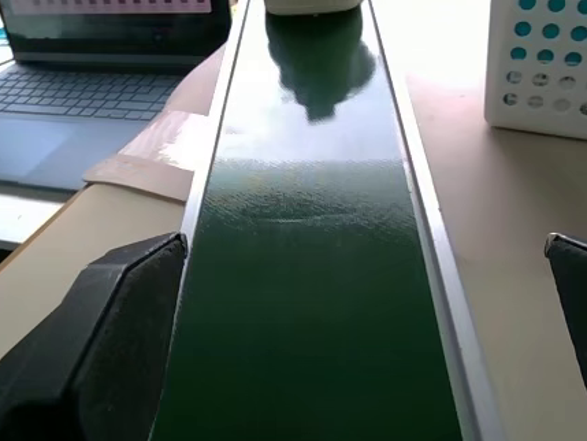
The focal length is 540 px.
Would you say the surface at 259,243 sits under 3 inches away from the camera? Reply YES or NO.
NO
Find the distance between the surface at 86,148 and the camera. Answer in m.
The surface at 86,148 appears at a camera distance of 0.53 metres.
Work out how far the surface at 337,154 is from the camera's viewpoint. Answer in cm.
From the lens, the surface at 337,154 is about 19 centimetres away.
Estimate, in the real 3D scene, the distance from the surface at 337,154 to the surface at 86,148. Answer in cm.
A string stretched from the surface at 337,154 to the surface at 86,148 would measure 40 centimetres.
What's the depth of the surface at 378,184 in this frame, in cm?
From where the picture was taken, the surface at 378,184 is about 18 centimetres away.
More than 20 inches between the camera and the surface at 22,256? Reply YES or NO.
NO
